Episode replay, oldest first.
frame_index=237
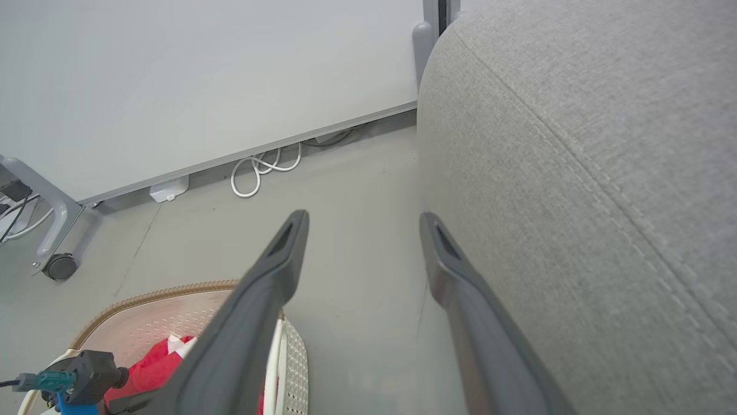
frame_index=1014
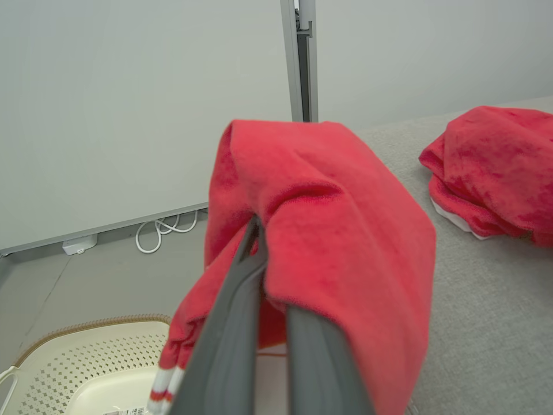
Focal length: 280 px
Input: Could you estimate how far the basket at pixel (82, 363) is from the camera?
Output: 51 cm
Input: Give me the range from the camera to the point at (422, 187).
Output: 32 cm
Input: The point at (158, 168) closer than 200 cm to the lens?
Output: yes
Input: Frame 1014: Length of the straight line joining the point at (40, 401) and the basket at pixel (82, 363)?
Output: 8 cm
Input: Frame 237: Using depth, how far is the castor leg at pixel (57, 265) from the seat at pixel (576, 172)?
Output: 96 cm
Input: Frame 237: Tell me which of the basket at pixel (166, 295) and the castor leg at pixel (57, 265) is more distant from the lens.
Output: the castor leg
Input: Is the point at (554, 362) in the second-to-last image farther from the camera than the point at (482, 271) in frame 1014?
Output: no
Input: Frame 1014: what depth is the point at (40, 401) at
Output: 46 cm
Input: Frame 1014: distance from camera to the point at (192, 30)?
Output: 59 cm
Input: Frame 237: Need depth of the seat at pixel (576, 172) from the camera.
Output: 13 cm
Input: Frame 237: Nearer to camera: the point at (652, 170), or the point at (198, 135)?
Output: the point at (652, 170)
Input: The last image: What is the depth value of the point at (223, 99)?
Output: 69 cm
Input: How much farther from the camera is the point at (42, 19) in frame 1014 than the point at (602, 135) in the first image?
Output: 40 cm
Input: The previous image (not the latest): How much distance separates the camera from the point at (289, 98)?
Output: 61 cm
